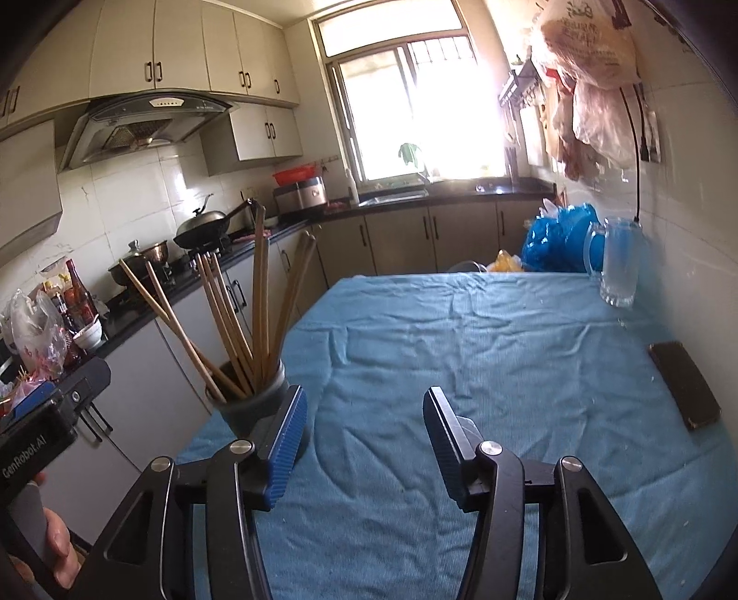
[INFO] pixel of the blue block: Blue block not found.
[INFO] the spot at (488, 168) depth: 1.65 m.
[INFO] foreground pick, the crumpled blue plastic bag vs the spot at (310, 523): The spot at (310, 523).
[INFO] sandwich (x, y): Not visible.
